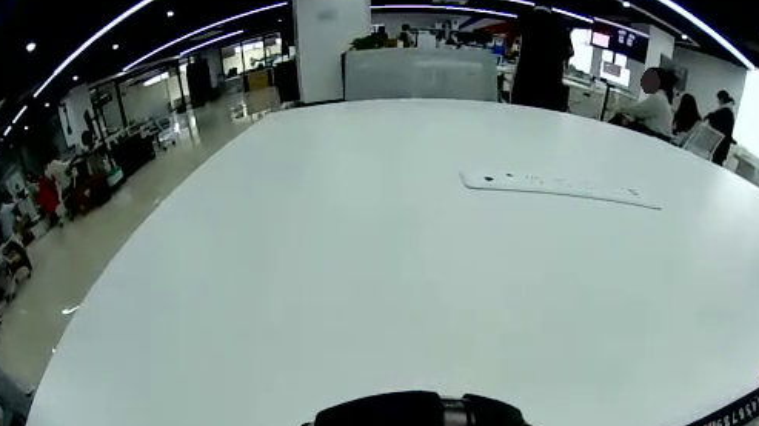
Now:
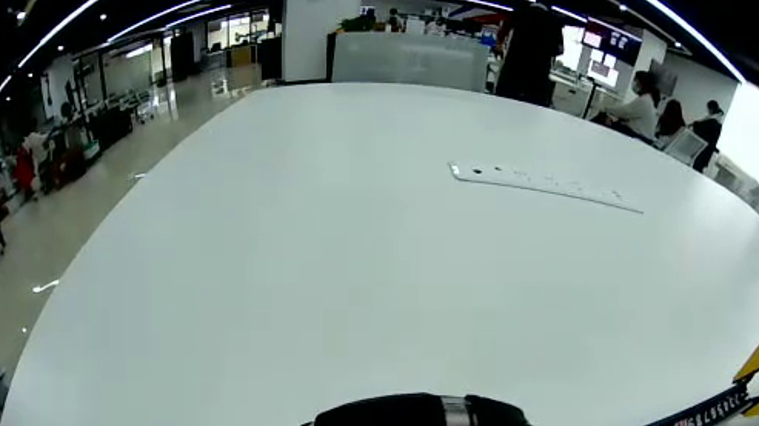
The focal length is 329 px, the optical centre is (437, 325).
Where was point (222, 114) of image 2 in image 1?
[240, 137]
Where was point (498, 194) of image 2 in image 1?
[512, 200]
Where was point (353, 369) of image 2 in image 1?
[366, 377]
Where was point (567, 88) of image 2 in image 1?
[581, 91]
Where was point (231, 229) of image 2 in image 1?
[249, 247]
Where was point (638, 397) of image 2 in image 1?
[660, 397]
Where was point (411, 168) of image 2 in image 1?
[425, 180]
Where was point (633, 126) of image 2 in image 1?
[650, 125]
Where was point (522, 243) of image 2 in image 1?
[537, 247]
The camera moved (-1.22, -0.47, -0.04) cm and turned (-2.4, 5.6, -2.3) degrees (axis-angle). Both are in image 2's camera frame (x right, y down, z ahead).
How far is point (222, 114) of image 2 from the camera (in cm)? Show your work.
Same point in image 1: (240, 137)
Lens distortion: too large to triangulate
Estimated depth ~ 47.3 cm
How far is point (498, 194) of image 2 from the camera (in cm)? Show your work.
Same point in image 1: (512, 200)
Lens distortion: too large to triangulate
Estimated depth ~ 34.2 cm
